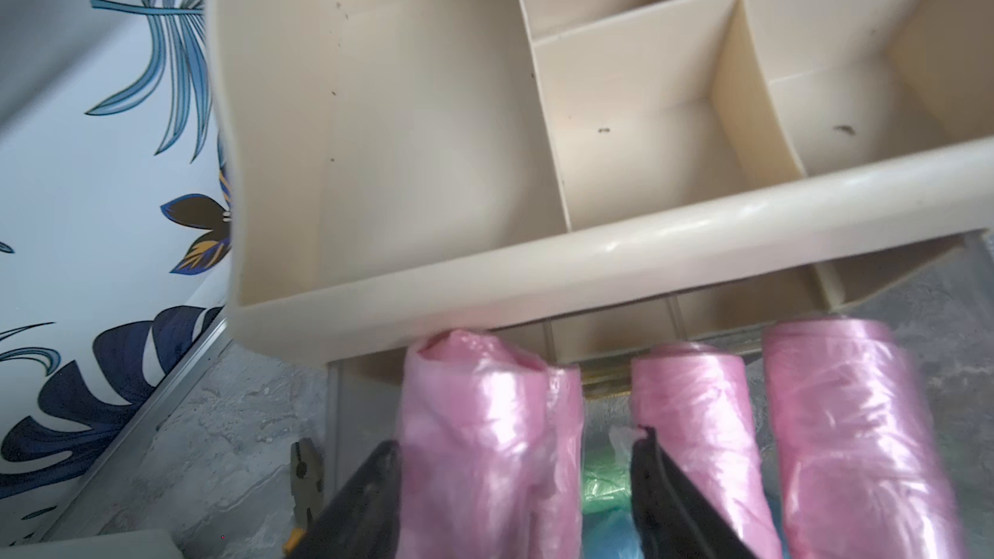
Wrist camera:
Moving the pink roll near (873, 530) the least distance sideways to touch a side border, which border, right or left, would it touch?
right
Swinging the camera left or right: which one points it more at the pink roll?
right
